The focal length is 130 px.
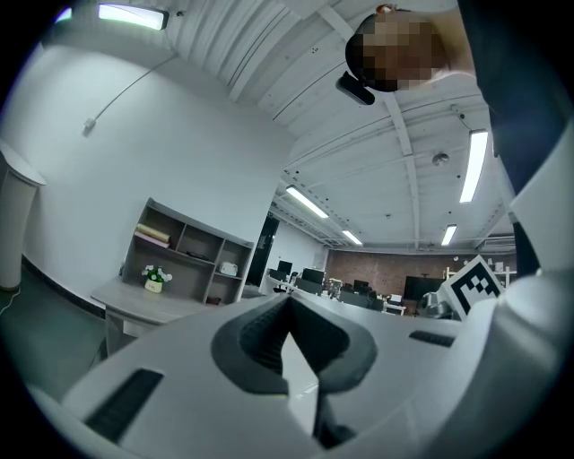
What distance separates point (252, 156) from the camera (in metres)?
1.278

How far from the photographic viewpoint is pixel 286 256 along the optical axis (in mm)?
4713

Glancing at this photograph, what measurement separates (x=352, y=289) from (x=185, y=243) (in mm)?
4727

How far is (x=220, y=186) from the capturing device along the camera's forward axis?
107.3cm

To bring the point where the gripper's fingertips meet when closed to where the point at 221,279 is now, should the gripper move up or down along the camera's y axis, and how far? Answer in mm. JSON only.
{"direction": "down", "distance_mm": 381}

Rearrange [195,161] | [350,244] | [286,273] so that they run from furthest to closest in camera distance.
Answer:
[350,244], [286,273], [195,161]

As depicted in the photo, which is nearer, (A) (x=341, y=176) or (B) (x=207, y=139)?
(B) (x=207, y=139)

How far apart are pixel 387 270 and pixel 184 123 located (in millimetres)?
6141

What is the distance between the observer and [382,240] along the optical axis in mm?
4306

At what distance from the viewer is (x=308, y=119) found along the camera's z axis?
4.530 ft

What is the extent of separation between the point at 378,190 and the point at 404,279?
12.156ft

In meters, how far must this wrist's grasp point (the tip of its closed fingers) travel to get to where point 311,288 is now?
3.021

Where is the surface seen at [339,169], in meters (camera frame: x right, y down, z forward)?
(0.853, -0.979, 2.053)

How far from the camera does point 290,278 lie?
3726 mm

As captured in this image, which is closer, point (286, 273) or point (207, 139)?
point (207, 139)

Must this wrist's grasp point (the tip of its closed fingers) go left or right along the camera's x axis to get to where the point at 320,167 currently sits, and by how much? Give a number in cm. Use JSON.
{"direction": "right", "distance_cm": 54.4}

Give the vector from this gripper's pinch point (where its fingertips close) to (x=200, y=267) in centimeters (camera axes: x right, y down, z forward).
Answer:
(-70.4, 25.6, 83.9)

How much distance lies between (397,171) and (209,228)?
2.555 m

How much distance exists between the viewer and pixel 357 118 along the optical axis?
117.9 cm

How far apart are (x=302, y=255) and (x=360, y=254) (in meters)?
2.364

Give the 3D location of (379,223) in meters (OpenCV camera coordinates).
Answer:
(2.506, -0.144, 3.274)

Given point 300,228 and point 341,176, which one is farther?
point 300,228

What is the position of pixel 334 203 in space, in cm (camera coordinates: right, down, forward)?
(110.5, -59.9, 310.8)

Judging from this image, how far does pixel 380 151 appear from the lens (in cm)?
146.9

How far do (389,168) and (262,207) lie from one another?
1947mm

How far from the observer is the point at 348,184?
2317mm

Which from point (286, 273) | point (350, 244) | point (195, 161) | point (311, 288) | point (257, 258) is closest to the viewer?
point (195, 161)
